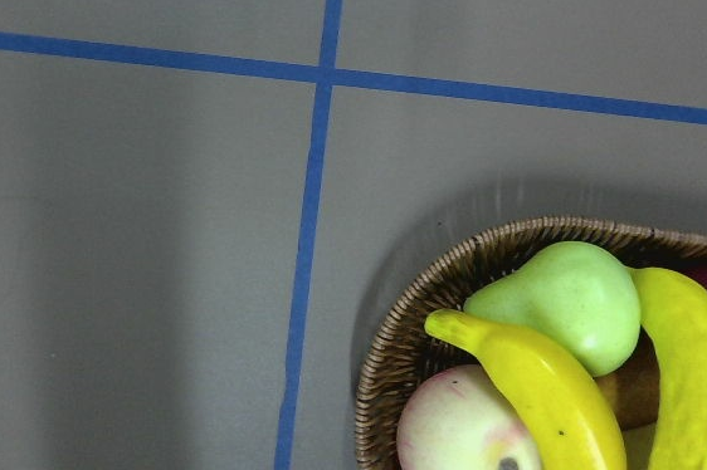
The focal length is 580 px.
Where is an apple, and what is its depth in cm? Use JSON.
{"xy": [459, 427], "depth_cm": 30.0}
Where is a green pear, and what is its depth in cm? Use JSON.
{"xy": [562, 294], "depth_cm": 29.6}
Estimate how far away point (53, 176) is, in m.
0.339
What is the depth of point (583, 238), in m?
0.332
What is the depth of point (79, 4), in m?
0.334
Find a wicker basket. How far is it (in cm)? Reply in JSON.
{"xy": [398, 344], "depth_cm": 33.1}
